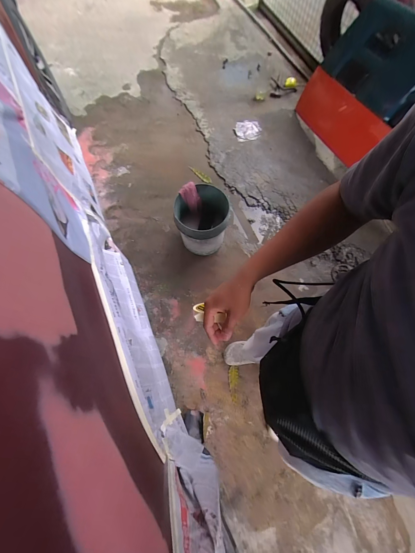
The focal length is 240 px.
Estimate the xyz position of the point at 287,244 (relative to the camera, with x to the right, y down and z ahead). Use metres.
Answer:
(0.138, -0.056, 0.424)

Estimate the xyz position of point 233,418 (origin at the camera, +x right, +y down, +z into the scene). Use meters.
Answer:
(0.134, 0.726, 1.254)

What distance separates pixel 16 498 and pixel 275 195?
1.88 meters

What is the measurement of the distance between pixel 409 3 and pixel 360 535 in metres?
2.97

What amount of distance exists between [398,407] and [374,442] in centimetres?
6.0

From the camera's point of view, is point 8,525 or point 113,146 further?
point 113,146

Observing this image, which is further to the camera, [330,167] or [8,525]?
[330,167]

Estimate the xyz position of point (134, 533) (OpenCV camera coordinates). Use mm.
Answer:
(-108, 382, 364)

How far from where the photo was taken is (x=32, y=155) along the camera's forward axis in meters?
0.70

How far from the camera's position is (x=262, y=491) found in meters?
1.15

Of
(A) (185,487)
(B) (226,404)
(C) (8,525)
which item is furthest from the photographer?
(B) (226,404)

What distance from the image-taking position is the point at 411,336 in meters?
0.23

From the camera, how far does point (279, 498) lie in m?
1.15

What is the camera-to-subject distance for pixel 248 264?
43.3 centimetres

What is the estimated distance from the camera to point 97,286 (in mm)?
802

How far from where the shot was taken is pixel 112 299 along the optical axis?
0.84m

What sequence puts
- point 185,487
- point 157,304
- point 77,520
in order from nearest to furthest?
point 77,520
point 185,487
point 157,304

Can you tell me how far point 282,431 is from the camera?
1.251 ft

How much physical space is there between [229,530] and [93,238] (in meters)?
1.35

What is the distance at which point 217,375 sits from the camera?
52.50 inches

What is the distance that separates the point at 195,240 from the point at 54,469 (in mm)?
1148

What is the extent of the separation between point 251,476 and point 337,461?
42.67 inches

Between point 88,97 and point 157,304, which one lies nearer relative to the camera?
point 157,304
